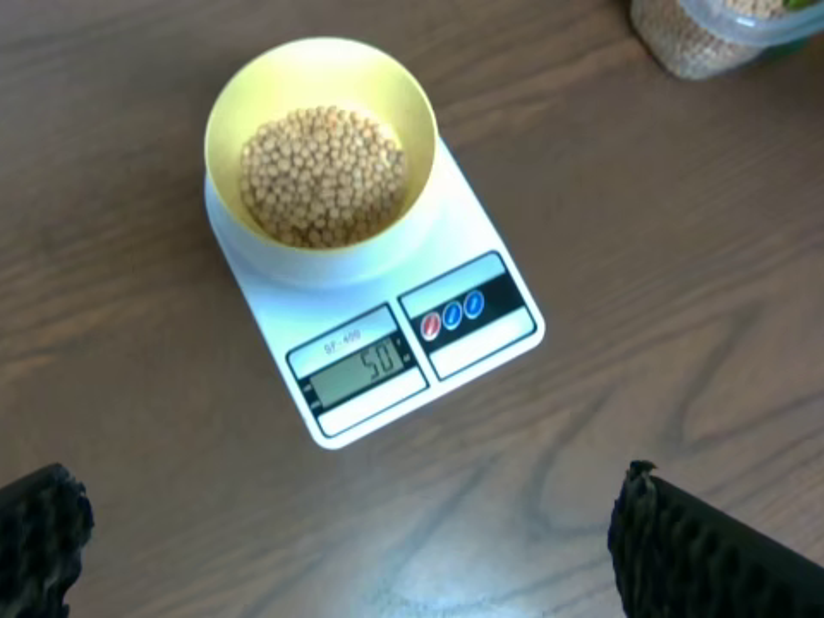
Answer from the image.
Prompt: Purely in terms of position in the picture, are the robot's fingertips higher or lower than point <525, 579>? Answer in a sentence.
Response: The robot's fingertips are higher in the picture.

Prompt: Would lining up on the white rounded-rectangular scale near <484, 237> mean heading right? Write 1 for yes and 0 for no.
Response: 1

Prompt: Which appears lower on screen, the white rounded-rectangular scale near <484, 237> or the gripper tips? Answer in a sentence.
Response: The gripper tips are lower in the 2D image.

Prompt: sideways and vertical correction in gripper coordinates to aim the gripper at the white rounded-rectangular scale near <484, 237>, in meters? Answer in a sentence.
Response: Shift 0.078 m right and 0.037 m down.

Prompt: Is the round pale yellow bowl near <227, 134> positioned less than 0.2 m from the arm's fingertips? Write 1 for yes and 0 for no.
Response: 0

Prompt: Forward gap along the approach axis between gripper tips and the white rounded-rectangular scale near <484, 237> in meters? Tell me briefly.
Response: Around 0.250 m forward.

